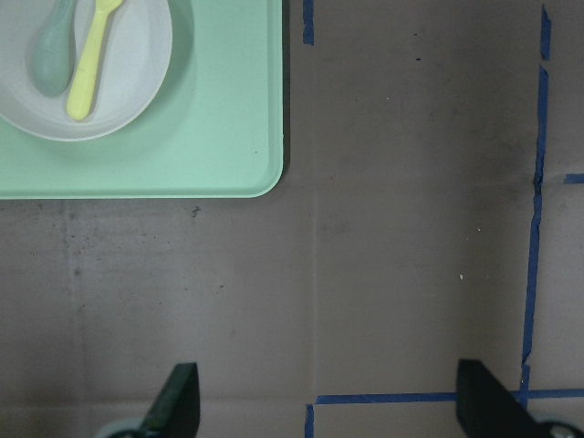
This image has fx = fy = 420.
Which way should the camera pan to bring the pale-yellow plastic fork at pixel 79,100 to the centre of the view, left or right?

left

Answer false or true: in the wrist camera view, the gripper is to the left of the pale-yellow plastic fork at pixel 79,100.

false

